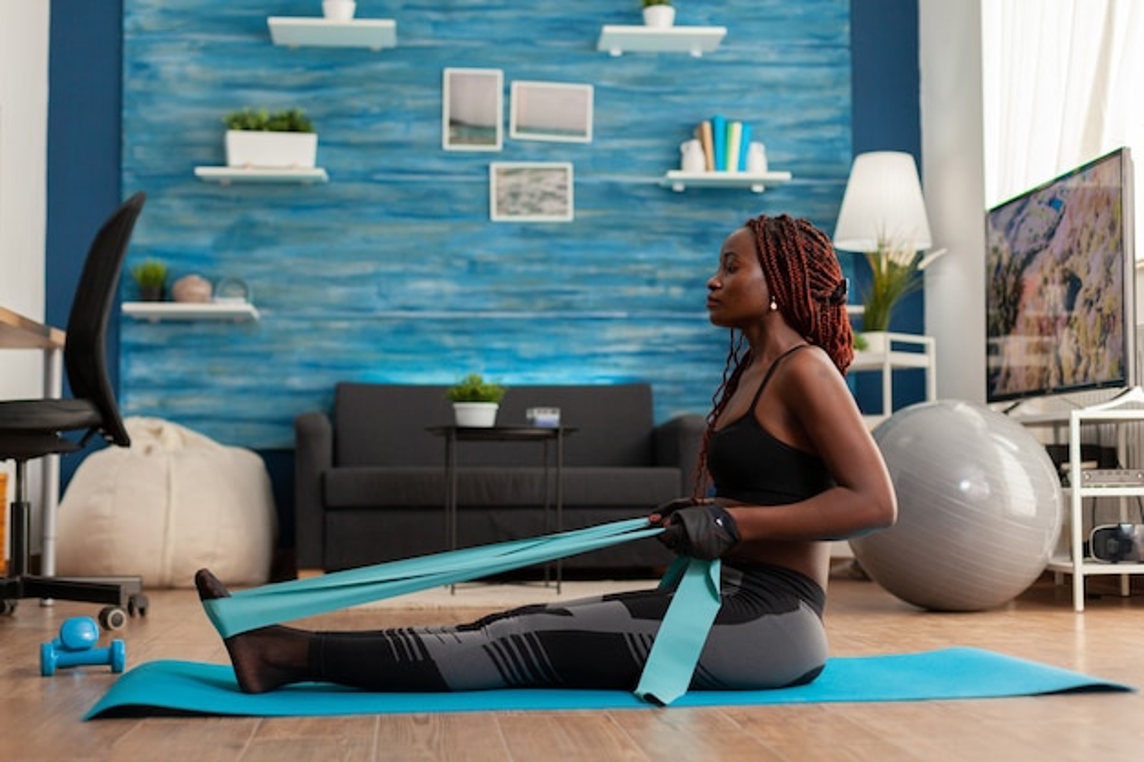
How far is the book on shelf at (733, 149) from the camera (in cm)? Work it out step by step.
Edges: (735, 121), (730, 172)
Real size ≈ 22.8 cm
Apparent size = sqrt((735 - 730)^2 + (172 - 121)^2) = 51 px
Focal length ≈ 1460 px
Depth = focal length * real size / apparent size = 1460 * 22.8 / 51 = 652.7 cm
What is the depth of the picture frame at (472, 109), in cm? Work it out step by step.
Edges: (472, 68), (472, 151)
Real size ≈ 36.9 cm
Apparent size = 151 - 68 = 83 px
Depth = focal length * real size / apparent size = 1460 * 36.9 / 83 = 649.1 cm
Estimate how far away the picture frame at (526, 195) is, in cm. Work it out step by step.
Edges: (489, 192), (573, 192)
Real size ≈ 37.8 cm
Apparent size = 573 - 489 = 84 px
Depth = focal length * real size / apparent size = 1460 * 37.8 / 84 = 657.0 cm
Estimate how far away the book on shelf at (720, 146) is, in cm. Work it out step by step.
Edges: (719, 114), (720, 171)
Real size ≈ 25.2 cm
Apparent size = sqrt((720 - 719)^2 + (171 - 114)^2) = 57 px
Depth = focal length * real size / apparent size = 1460 * 25.2 / 57 = 645.5 cm
